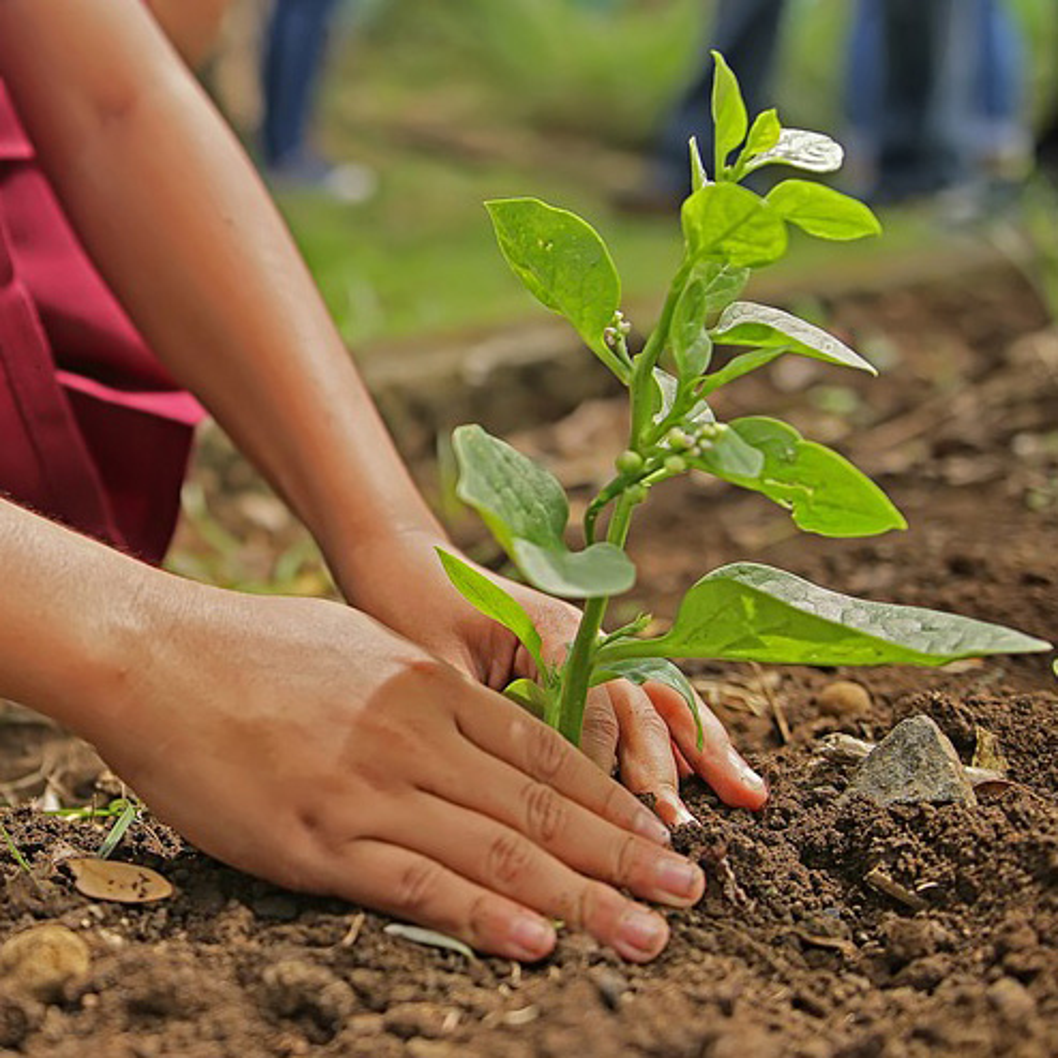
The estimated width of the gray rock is 3.2 centimeters.
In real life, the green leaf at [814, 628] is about 12.3 centimeters long.
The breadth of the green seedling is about 17.2 centimeters.
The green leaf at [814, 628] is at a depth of 72.9 centimeters.
